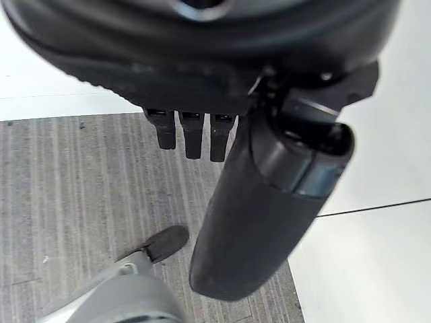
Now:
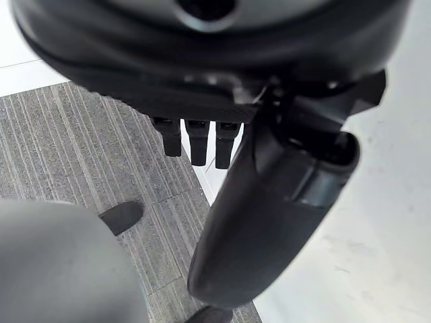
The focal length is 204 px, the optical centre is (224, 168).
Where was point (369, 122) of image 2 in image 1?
out of view
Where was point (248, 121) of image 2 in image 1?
on the gripper
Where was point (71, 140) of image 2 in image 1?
[178, 163]
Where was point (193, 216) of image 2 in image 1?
hidden
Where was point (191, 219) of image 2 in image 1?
hidden
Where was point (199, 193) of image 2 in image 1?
hidden
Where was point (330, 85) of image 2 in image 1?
on the gripper
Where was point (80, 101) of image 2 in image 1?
hidden
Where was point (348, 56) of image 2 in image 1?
on the gripper
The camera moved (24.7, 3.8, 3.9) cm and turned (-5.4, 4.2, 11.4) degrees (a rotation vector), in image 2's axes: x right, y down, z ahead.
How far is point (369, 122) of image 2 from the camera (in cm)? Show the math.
Same point in image 1: out of view, so can't triangulate
Depth ≈ 11.8 cm
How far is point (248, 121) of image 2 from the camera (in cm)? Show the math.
Same point in image 1: it moves with the camera, so can't triangulate
Depth ≈ 8.0 cm
